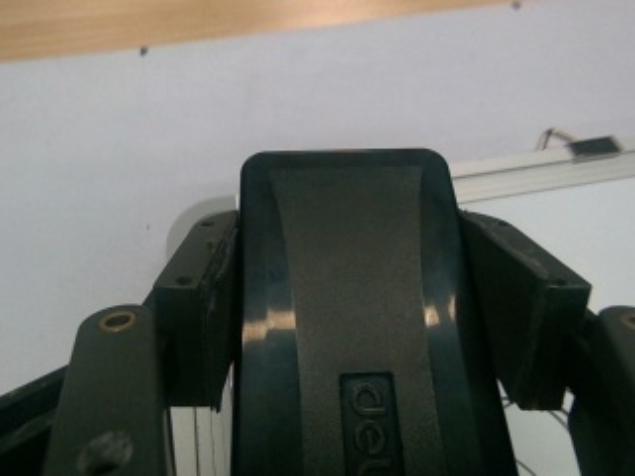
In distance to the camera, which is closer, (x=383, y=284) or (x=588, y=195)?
(x=383, y=284)

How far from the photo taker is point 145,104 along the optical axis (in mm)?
197

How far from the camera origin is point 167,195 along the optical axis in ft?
0.560

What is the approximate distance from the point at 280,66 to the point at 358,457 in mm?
187

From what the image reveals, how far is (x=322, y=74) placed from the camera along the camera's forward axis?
0.208m

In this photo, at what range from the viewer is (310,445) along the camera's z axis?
0.232ft

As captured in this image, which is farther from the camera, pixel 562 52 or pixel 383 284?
pixel 562 52

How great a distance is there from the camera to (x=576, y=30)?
227mm

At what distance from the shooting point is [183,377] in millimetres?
73

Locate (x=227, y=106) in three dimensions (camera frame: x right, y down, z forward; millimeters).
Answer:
(-42, -61, 197)

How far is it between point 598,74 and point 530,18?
1.93 inches

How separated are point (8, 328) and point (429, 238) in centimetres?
14.1

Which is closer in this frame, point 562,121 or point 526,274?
point 526,274

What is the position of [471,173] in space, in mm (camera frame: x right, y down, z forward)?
(57, -24, 161)

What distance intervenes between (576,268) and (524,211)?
2.6cm

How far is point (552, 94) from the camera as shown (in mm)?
202

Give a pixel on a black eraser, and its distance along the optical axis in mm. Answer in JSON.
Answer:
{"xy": [350, 298], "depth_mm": 85}

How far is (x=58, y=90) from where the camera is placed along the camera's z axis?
0.661 feet
